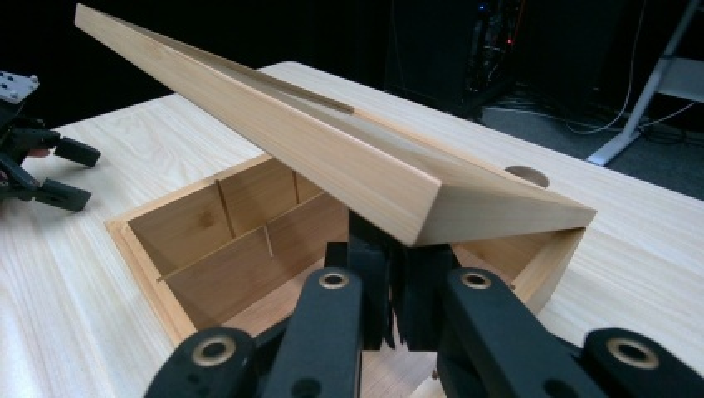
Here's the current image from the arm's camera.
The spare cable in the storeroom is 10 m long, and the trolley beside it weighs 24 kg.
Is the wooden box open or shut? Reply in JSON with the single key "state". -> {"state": "open"}
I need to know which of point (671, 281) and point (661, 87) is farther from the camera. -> point (661, 87)
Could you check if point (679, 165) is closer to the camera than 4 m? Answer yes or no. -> yes
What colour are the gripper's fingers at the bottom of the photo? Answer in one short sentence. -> The gripper's fingers are black.
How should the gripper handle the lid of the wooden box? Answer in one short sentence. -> Hold the lid firmly by its edge and move it slowly so it doesn't slip or slam.
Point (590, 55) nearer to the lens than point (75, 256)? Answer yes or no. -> no
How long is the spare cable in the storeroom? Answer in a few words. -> 10 m long
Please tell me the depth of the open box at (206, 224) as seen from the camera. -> roughly 0.29 m
